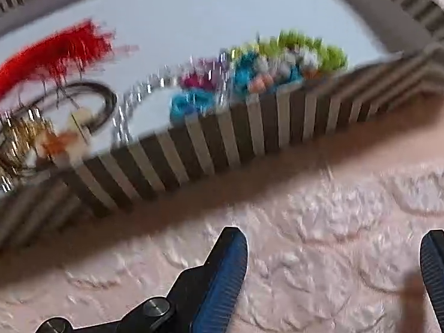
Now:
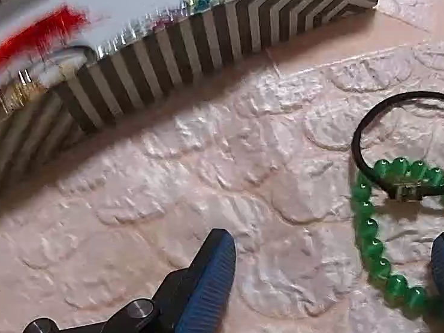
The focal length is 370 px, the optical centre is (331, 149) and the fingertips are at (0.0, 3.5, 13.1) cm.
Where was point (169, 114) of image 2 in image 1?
[197, 211]
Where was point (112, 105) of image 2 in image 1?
[129, 191]
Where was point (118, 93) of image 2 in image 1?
[136, 180]
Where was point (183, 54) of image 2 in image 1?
[218, 143]
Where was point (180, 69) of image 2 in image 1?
[214, 158]
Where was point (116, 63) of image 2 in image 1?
[135, 154]
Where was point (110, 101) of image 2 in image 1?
[126, 186]
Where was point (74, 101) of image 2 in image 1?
[83, 188]
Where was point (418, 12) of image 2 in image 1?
out of view
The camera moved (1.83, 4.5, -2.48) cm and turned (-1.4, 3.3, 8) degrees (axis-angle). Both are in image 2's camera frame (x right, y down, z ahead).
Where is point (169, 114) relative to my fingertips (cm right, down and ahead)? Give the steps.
In image 1: (197, 211)
Lens distortion: large, but it has little effect on this depth
Without the rotation = (197, 211) rotated by (1.4, -3.3, -8) degrees = (183, 223)
Disparity in y = 223 − 114 = 109 px
Pixels from centre = 223 − 149 = 74 px
Depth = (focal length × move down − pixels from centre × move ahead) / disparity = (370 × 4.5 − 74 × (-2.48)) / 109 = (1665 − (-183.52)) / 109 = 1848.52 / 109 = 17.0 cm
Right of the camera ≈ -8.0 cm
Down from the camera ≈ -1.7 cm
Offset = (right, down, depth) − fingertips = (-8.0, -1.7, 17.0) − (0.0, 3.5, 13.1) = (-8.0, -5.2, 3.9) cm
If I closed now, would that point be between the fingertips? no
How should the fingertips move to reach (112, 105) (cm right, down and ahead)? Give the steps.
In image 1: (129, 191)
Lens distortion: too large to triangulate
Estimated depth ≈ 14.9 cm
Right of the camera ≈ -10.1 cm
Down from the camera ≈ -2.0 cm
Offset = (right, down, depth) − fingertips = (-10.1, -2.0, 14.9) − (0.0, 3.5, 13.1) = (-10.1, -5.5, 1.8) cm
If I closed now, would that point be between the fingertips? no
